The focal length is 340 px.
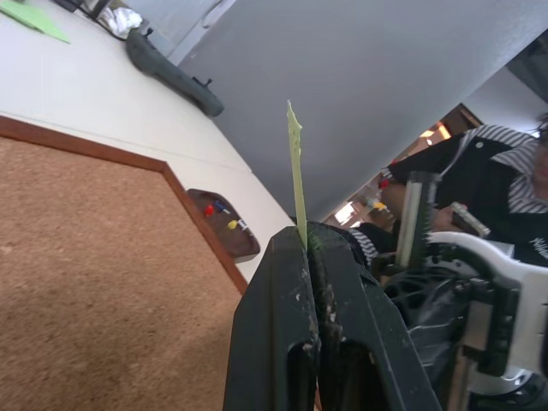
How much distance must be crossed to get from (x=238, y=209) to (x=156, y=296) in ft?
0.893

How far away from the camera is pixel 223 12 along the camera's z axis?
844 millimetres

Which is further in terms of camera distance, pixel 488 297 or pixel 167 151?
pixel 167 151

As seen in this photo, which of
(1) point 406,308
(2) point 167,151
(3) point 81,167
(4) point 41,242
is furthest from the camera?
(2) point 167,151

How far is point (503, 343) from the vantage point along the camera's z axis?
12.8 cm

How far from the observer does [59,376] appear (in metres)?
0.130

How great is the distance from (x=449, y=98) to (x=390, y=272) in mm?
981

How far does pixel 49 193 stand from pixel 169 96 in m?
0.449

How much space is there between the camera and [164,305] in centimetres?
20.1

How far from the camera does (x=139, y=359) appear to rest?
162mm

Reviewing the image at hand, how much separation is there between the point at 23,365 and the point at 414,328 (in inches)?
5.54

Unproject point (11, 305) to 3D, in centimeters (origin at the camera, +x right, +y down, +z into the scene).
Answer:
(-10.6, 4.0, 13.4)

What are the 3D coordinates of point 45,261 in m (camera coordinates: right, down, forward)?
(-0.110, 0.026, 0.159)

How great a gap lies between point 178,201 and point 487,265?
24.5cm

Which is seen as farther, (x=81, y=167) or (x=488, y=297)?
(x=81, y=167)

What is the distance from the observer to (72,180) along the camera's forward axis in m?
0.215

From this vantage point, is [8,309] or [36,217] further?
[36,217]

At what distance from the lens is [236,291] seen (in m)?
0.276

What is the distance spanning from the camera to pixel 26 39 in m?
0.329

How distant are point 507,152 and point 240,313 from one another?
1.010 m

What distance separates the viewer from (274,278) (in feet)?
0.222

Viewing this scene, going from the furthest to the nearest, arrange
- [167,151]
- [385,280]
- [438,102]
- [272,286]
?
1. [438,102]
2. [167,151]
3. [385,280]
4. [272,286]

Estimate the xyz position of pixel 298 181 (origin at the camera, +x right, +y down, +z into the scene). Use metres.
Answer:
(0.008, -0.008, 0.113)
